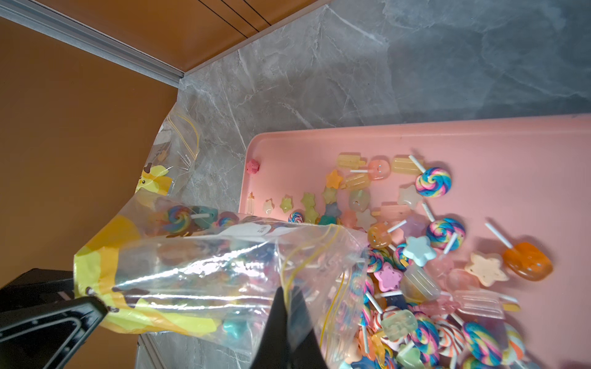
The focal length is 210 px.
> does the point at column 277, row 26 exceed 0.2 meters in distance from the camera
yes
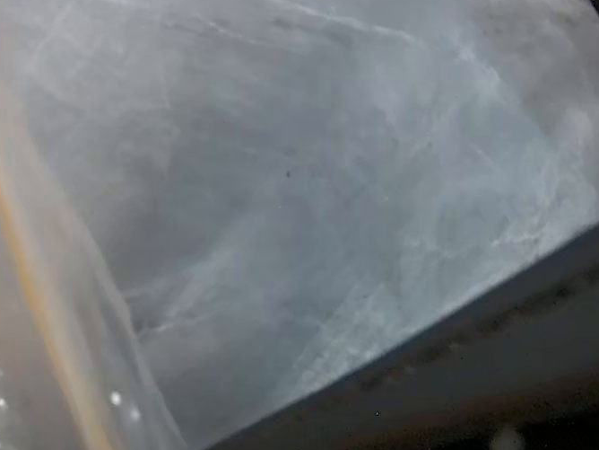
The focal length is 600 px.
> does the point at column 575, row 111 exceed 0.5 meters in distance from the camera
no
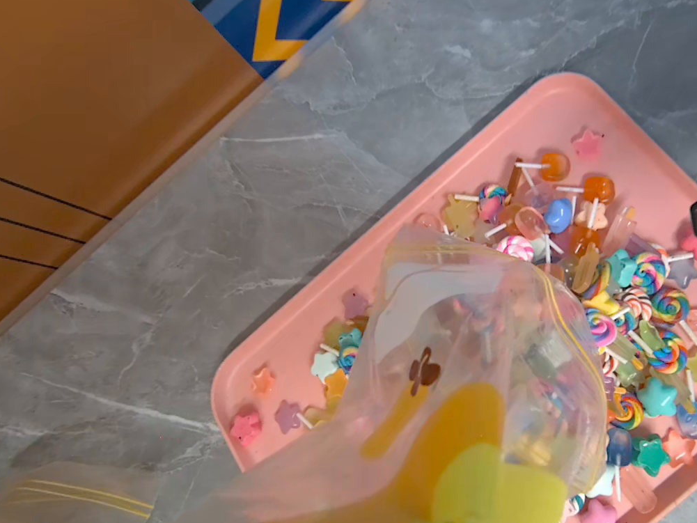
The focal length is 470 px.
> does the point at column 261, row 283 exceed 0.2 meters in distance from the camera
yes
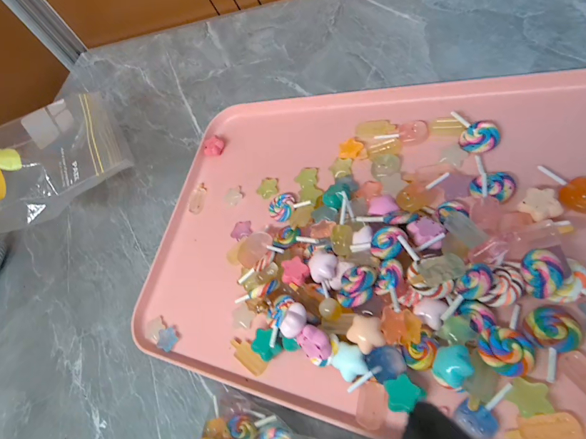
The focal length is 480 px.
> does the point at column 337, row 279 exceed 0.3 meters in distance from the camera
yes
